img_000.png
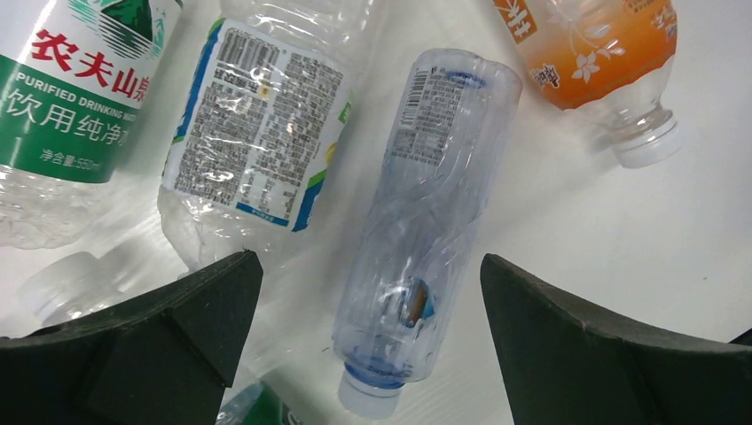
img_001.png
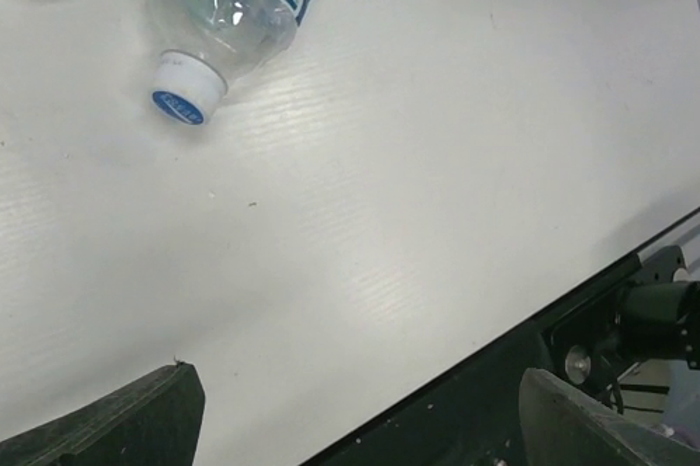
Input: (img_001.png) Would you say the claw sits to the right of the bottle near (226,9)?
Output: Yes.
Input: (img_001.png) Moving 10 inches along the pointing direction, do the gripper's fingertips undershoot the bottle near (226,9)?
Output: No.
